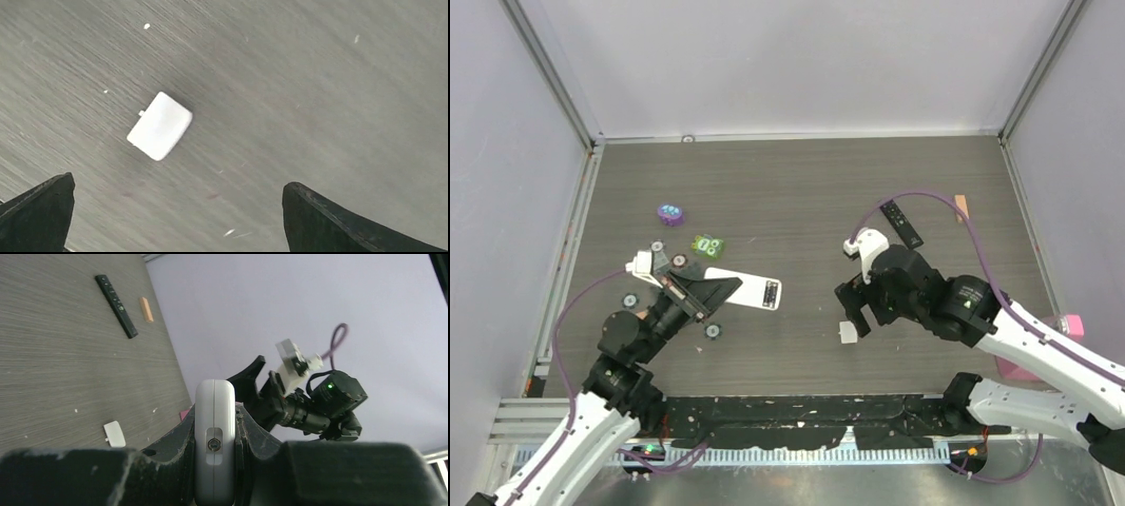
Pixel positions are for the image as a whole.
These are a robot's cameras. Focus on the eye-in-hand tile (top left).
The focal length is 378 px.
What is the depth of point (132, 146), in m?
0.315
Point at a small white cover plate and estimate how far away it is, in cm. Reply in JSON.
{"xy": [160, 125], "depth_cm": 31.0}
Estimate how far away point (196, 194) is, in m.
0.322
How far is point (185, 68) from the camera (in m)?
0.309
